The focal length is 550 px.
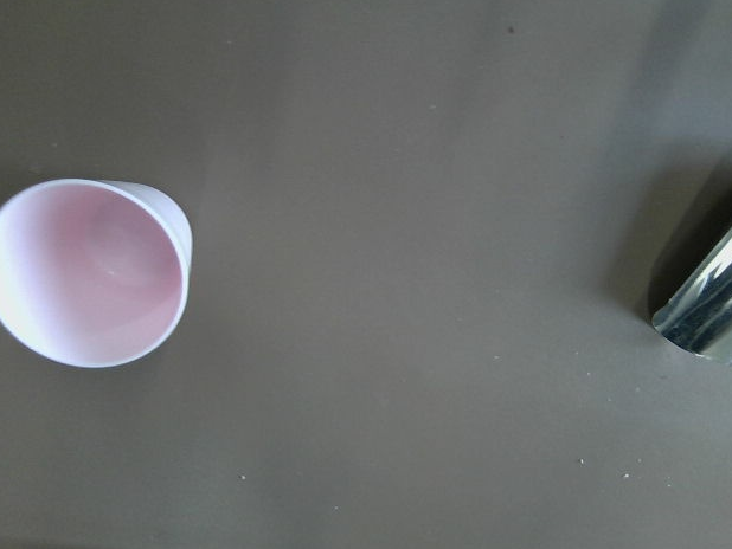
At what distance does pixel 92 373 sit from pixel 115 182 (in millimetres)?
113

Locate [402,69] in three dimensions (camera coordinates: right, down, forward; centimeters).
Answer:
(1.9, -10.8, 28.9)

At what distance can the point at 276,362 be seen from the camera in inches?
12.86

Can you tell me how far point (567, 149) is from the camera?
31.5 centimetres

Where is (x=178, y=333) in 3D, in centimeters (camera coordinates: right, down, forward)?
(-10.7, 3.3, 31.3)

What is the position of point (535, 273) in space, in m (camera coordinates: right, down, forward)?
(0.104, 0.000, 0.335)

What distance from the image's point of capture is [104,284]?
0.292 meters

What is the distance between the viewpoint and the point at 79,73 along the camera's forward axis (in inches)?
10.52

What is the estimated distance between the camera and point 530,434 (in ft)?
1.212

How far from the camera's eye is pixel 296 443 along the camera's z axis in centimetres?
34.5

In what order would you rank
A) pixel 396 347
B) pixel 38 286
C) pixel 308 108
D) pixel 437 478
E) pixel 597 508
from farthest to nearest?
pixel 597 508, pixel 437 478, pixel 396 347, pixel 308 108, pixel 38 286

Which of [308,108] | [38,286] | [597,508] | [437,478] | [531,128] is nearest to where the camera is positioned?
[38,286]

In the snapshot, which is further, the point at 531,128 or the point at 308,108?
the point at 531,128

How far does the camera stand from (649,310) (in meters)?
0.355

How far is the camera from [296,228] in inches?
12.01

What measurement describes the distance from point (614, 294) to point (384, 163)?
0.172 meters

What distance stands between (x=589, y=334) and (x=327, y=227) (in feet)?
0.605

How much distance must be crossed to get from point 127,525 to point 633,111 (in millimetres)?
396

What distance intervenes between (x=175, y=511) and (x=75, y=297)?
16.0 cm

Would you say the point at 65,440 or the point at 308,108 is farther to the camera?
the point at 65,440

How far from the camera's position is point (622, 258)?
0.341 meters

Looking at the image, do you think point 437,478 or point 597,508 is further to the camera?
point 597,508

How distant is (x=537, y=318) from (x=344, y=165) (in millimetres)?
155
